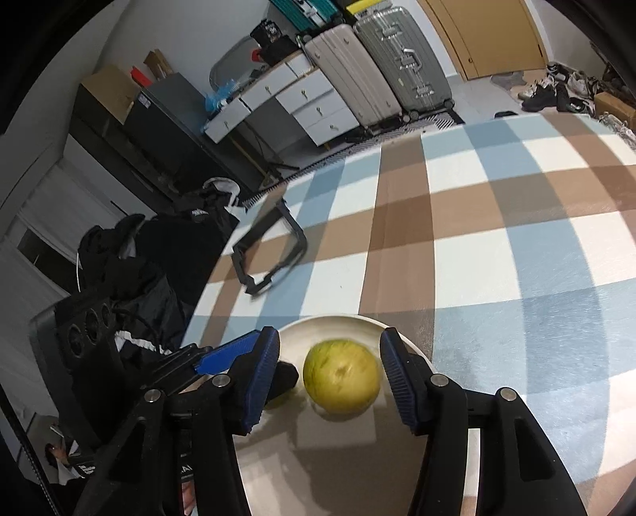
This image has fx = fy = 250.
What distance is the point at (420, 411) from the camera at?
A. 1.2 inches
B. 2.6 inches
B
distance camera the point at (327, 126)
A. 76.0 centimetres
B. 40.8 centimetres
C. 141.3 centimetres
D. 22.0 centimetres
C
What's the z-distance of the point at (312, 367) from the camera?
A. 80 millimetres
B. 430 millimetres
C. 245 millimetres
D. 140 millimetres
D
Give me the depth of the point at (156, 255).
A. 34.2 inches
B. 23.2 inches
B
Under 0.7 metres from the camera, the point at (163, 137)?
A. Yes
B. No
B
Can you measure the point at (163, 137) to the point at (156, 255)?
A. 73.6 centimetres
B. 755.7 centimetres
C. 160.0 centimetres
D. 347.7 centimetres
C
